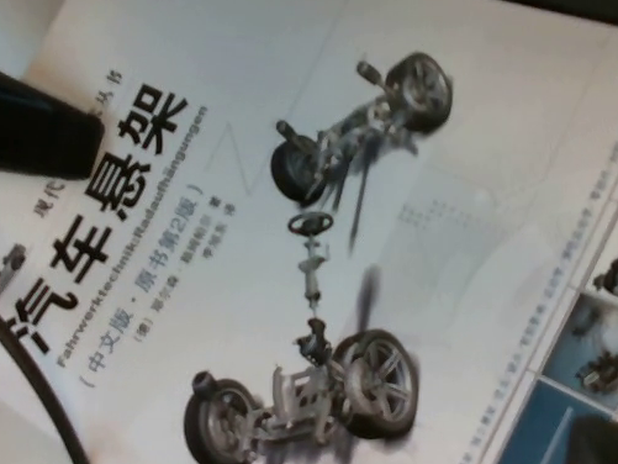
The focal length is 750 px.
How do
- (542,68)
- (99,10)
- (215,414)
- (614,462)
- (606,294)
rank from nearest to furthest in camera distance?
(614,462)
(606,294)
(542,68)
(215,414)
(99,10)

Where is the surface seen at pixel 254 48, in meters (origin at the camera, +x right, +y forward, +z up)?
(-0.019, 0.273, 0.065)

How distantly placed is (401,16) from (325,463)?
0.143m

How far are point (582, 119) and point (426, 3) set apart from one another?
0.212 ft

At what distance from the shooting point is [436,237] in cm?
22.4

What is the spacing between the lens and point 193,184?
274 millimetres

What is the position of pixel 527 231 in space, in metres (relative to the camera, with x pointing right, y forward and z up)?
(0.062, 0.211, 0.000)

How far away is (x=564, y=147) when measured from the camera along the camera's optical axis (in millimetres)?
211

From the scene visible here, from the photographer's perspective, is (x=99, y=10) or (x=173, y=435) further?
(x=99, y=10)

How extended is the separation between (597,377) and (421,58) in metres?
0.111

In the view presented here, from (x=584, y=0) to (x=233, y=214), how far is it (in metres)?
0.128

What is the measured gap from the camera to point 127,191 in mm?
287

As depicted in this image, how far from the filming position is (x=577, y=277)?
20.1cm

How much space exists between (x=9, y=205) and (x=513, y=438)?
22.2 centimetres

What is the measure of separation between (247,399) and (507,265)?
9.4cm

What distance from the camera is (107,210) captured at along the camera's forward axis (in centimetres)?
28.9

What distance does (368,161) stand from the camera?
241mm

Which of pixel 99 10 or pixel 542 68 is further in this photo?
pixel 99 10

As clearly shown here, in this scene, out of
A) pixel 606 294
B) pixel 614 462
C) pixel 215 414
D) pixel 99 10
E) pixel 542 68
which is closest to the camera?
pixel 614 462

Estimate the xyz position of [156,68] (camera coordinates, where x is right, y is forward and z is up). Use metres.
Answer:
(-0.059, 0.294, 0.063)

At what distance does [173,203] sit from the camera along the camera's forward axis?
0.276 meters

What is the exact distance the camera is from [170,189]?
0.911 ft

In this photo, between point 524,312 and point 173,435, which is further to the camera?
point 173,435
